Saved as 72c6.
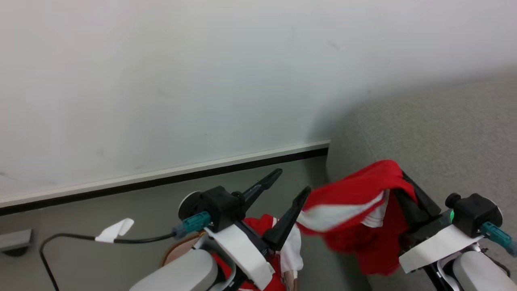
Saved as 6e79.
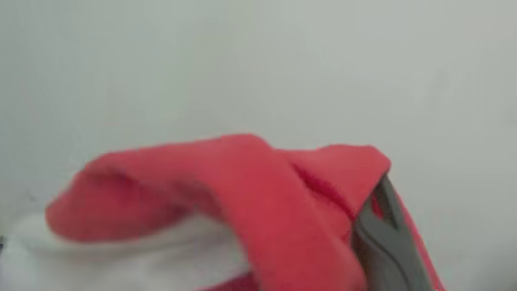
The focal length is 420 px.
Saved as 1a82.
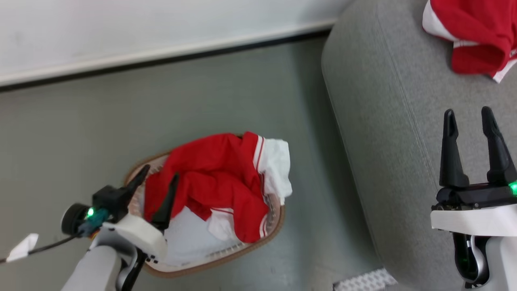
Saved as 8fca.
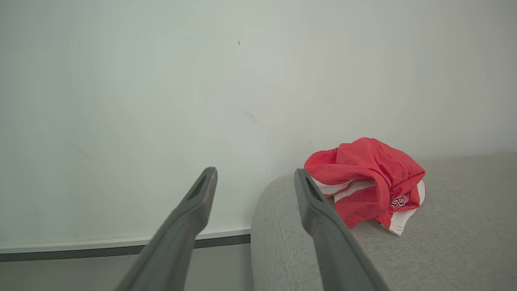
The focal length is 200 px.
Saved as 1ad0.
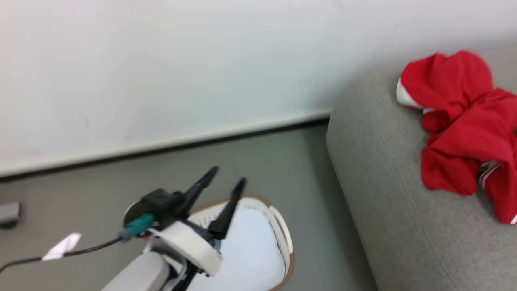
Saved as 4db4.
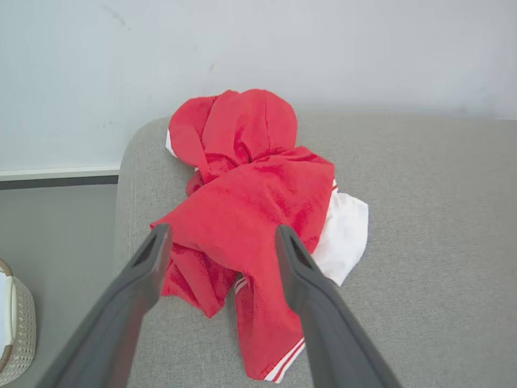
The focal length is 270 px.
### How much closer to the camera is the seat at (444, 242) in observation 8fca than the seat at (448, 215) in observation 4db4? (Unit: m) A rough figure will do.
0.17 meters

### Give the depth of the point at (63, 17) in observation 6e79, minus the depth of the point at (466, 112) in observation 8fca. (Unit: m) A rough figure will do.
0.21 meters

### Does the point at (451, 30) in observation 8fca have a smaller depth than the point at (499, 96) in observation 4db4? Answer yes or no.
yes

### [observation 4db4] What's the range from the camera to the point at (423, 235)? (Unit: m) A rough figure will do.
approximately 0.37 meters

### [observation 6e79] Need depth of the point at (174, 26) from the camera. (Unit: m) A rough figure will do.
approximately 0.67 meters

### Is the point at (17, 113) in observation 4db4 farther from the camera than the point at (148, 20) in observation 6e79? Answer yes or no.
no

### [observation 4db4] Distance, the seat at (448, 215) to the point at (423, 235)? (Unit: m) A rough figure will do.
approximately 0.06 meters

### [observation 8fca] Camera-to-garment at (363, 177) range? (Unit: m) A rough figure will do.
approximately 0.24 meters

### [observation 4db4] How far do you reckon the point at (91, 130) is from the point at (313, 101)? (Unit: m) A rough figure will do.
approximately 0.48 meters

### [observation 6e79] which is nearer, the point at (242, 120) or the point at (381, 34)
the point at (381, 34)

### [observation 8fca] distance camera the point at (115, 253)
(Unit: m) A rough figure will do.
approximately 0.63 meters

